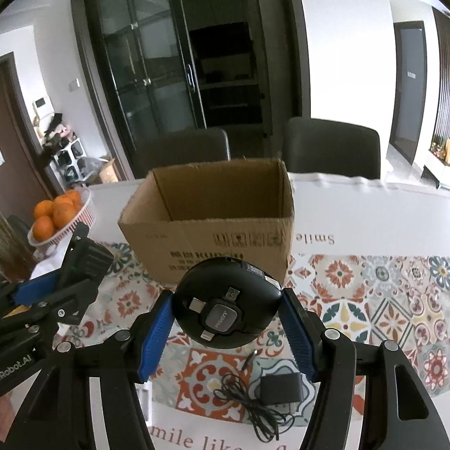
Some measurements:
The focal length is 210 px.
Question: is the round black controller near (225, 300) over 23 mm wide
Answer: Yes.

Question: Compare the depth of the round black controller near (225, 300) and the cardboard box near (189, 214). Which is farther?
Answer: cardboard box

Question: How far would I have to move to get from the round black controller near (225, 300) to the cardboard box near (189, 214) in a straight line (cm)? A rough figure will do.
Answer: 35

